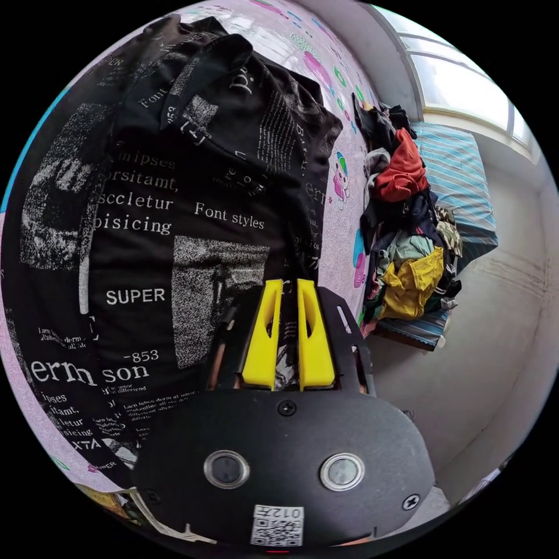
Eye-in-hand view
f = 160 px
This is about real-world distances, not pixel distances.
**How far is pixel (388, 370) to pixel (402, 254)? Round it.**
1.62 metres

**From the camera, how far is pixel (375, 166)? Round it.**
0.44 metres

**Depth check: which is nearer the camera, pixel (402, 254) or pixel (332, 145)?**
pixel (332, 145)

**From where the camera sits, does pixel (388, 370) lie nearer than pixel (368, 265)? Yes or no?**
no

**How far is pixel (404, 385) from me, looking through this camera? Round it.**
1.41 metres

